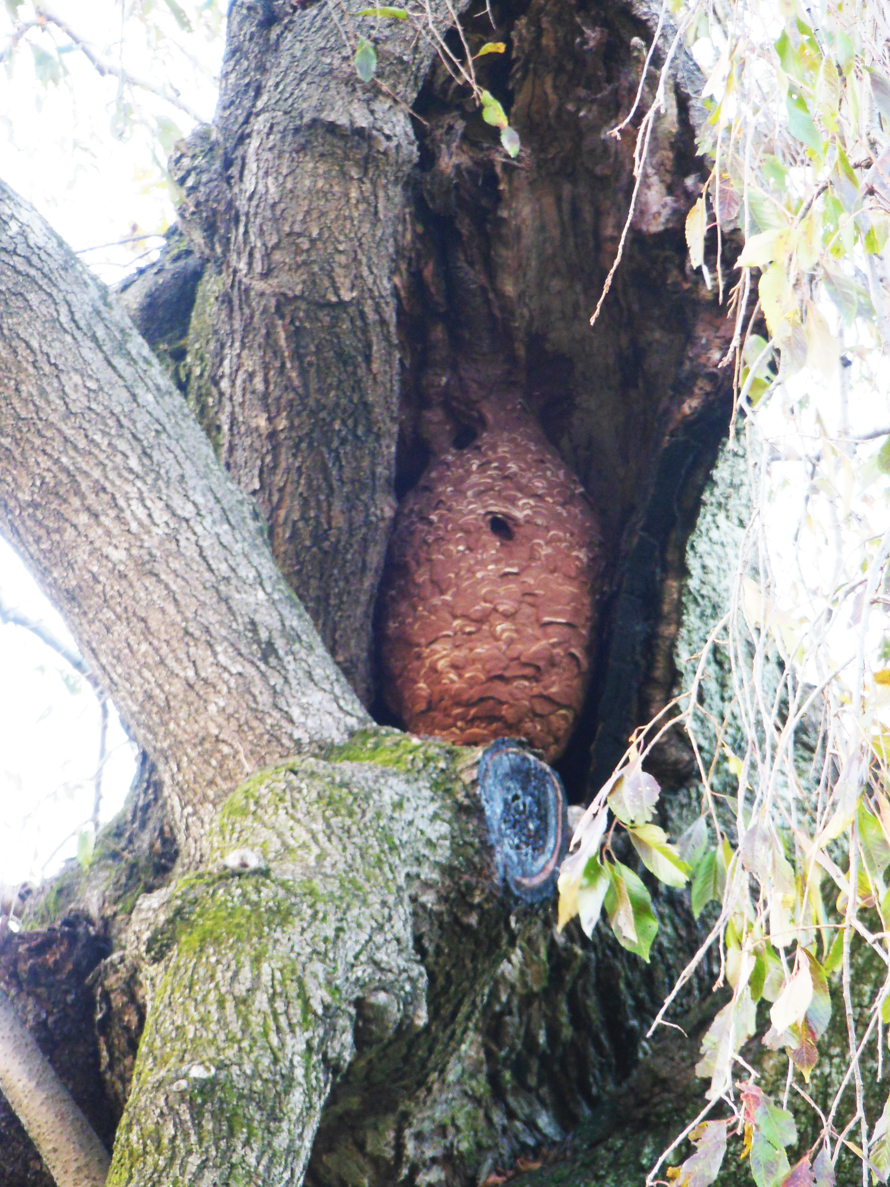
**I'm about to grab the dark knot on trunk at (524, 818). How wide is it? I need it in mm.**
~80 millimetres

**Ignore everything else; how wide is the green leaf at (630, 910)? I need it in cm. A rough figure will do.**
~3 centimetres

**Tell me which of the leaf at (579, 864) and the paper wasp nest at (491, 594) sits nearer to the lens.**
the leaf

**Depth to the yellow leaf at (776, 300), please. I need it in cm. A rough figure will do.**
~111 centimetres

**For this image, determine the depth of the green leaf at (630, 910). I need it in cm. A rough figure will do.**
~115 centimetres

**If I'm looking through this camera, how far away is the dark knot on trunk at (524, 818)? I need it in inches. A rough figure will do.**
~59 inches

